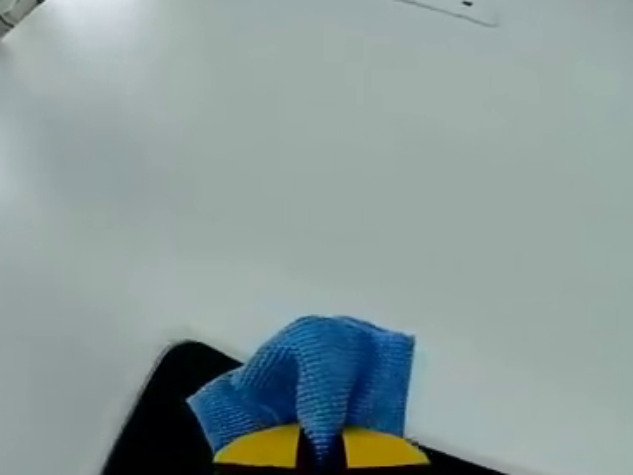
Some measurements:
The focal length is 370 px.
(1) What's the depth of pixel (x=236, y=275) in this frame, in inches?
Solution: 6.5
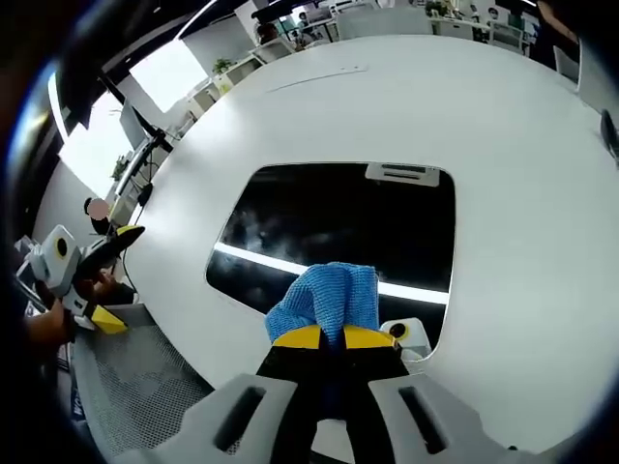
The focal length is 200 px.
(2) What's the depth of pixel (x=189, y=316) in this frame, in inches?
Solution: 7.5
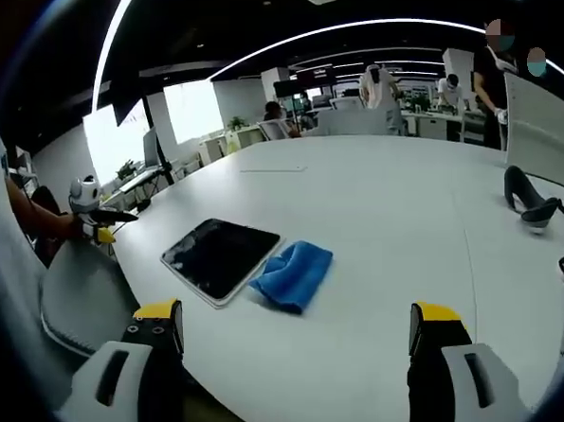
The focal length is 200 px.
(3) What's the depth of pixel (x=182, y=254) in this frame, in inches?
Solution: 14.2
